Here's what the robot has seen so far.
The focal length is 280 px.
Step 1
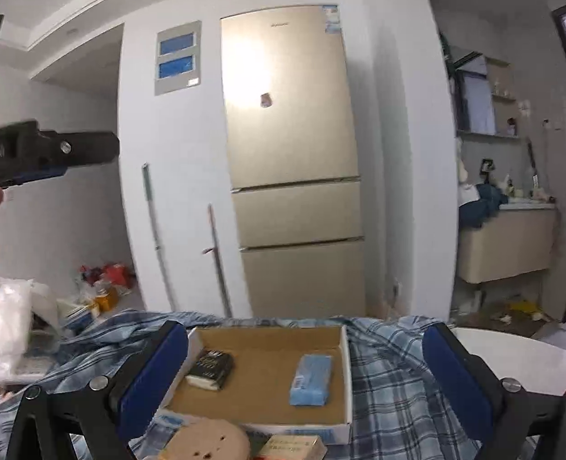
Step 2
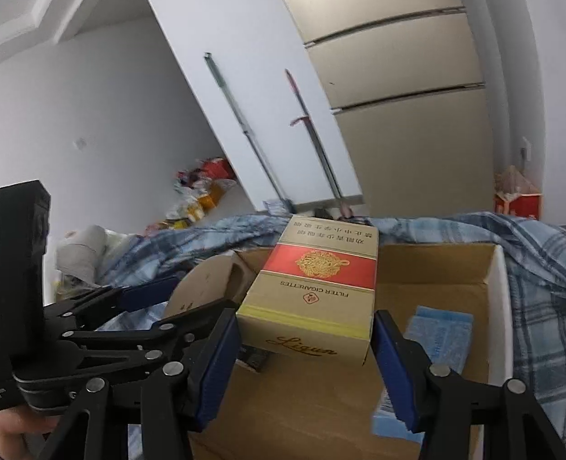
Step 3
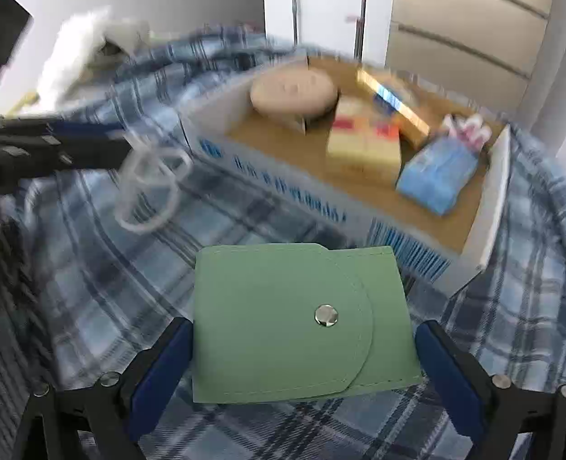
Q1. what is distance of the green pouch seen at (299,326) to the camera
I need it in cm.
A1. 11 cm

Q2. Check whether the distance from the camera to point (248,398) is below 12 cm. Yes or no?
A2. yes

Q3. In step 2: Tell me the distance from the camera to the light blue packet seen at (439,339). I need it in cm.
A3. 14 cm

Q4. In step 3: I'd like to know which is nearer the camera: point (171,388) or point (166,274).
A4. point (171,388)

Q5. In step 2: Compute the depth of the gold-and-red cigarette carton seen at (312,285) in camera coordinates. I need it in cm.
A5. 12 cm

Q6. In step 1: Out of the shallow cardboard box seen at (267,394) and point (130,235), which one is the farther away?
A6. point (130,235)

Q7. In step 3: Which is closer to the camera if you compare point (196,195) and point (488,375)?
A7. point (488,375)

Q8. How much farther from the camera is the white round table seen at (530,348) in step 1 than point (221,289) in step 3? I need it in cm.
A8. 16 cm

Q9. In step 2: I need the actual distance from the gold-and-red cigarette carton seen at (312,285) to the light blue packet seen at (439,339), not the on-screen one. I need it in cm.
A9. 9 cm

